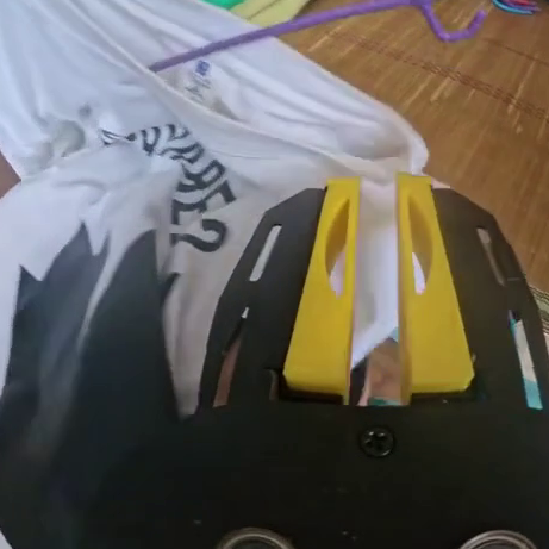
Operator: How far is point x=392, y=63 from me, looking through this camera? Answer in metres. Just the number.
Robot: 0.350
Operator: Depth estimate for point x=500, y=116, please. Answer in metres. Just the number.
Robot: 0.279
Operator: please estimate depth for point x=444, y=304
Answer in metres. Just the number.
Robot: 0.070
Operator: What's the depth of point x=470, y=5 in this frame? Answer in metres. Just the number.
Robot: 0.351
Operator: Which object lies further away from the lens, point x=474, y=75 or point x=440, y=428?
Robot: point x=474, y=75
